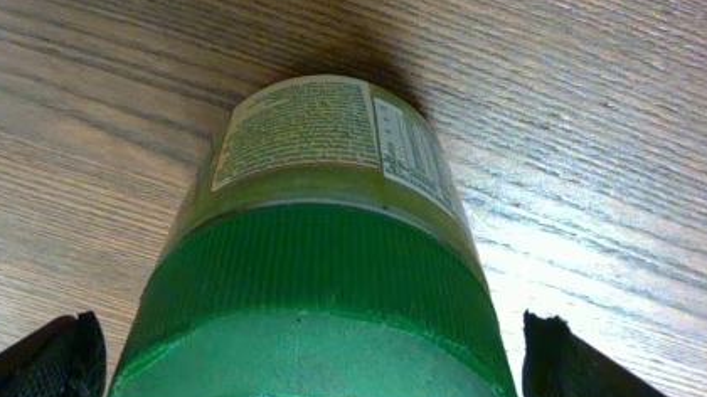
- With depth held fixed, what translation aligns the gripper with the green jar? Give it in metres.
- Right: 0.003 meters; up: 0.016 meters
